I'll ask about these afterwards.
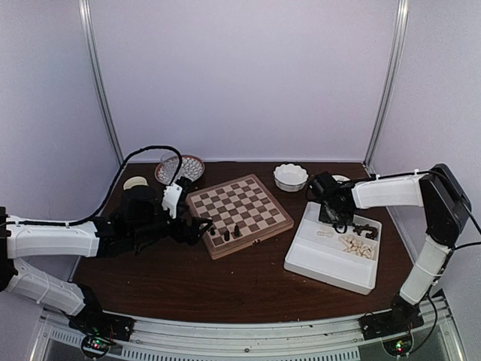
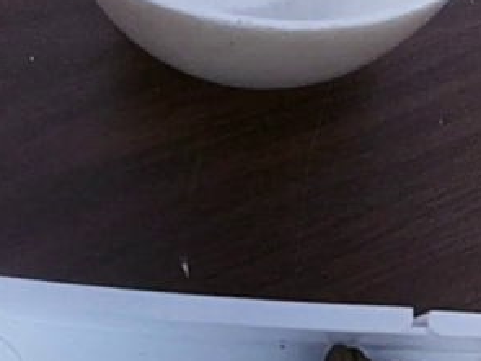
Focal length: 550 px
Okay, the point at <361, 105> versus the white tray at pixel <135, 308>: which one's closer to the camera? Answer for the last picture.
white tray at pixel <135, 308>
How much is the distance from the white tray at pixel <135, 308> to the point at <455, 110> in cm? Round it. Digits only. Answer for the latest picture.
13
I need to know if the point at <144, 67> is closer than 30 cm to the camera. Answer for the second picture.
yes
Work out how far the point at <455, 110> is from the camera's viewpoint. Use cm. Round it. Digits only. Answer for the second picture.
18
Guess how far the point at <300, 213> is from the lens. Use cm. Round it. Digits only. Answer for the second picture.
16
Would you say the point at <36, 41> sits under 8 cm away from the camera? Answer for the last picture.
no
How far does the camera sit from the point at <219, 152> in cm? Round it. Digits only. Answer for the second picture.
17
